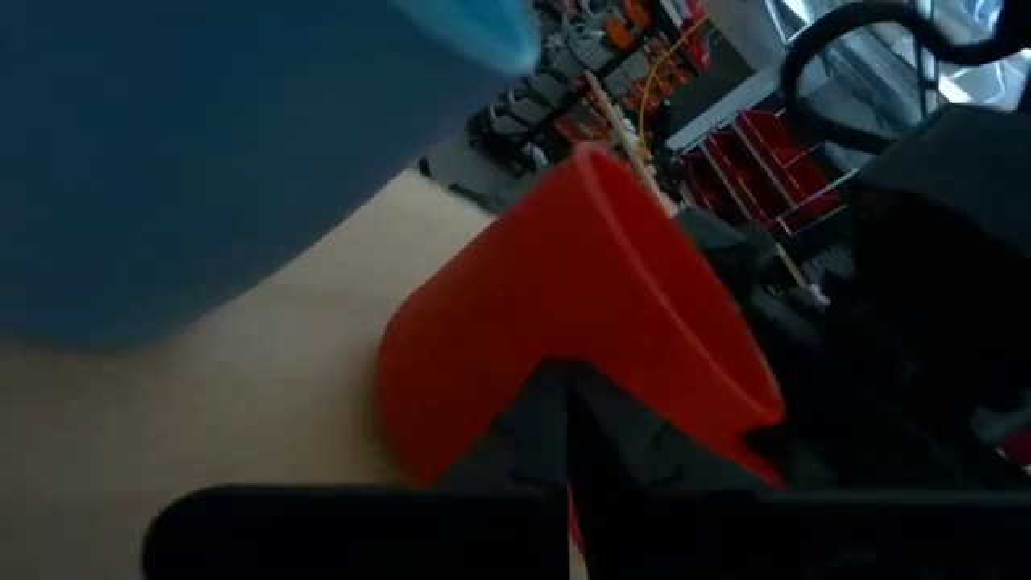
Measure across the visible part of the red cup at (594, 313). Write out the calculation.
True span ≈ 10.9 cm
Edges: (395, 315), (738, 313)
Span in pixels = √((738 − 395)² + (315 − 313)²) = 343 px
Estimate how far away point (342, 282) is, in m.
0.180
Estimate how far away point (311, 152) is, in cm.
8.3
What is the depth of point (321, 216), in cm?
10.0
